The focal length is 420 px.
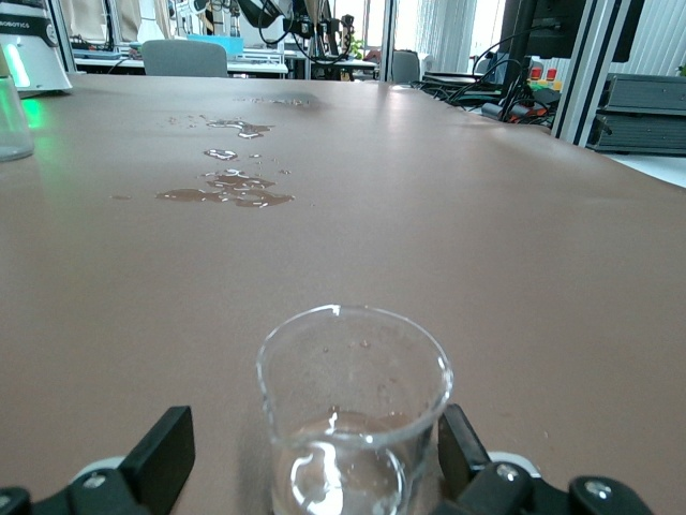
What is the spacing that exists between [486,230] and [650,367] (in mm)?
169

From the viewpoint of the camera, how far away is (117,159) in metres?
0.487

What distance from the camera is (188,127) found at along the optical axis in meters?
0.677

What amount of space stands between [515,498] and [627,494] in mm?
25

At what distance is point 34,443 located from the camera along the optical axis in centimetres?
15.1

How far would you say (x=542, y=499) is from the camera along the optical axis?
3.92 inches

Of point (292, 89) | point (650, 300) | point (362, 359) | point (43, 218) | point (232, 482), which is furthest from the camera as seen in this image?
point (292, 89)

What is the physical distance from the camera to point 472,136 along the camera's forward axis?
720mm

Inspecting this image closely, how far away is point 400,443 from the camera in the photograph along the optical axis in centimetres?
15.5

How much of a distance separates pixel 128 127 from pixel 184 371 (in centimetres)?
59.9

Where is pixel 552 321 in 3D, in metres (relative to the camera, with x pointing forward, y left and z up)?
(0.236, -0.119, -0.036)

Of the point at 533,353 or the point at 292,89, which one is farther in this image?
the point at 292,89

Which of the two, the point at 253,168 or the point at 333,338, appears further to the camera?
the point at 253,168

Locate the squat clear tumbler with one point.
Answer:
(354, 376)

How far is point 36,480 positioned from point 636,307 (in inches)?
12.17

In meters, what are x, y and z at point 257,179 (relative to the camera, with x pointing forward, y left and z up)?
(0.442, 0.093, 0.085)

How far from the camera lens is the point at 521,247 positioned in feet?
1.062

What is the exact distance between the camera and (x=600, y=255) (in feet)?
1.037
